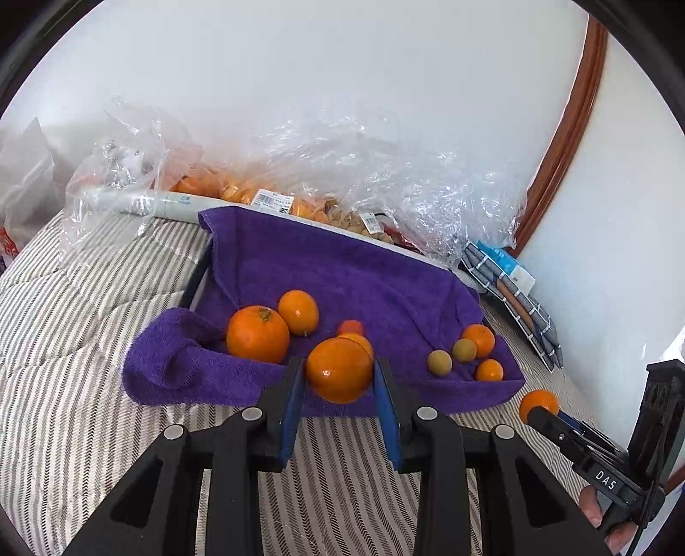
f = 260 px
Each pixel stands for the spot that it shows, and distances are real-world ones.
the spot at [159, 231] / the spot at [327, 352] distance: 10 in
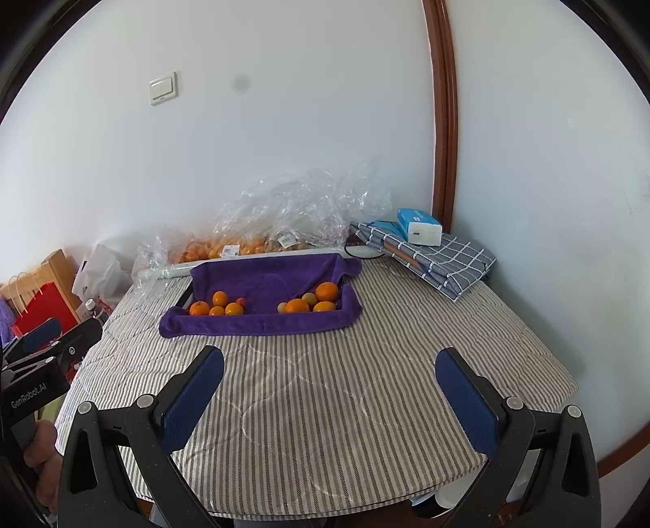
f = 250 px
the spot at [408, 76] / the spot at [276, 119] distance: 16 in
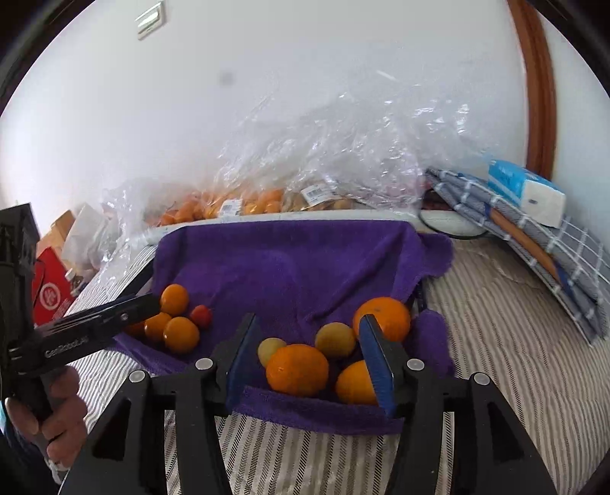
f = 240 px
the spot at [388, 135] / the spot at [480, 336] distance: 10 in
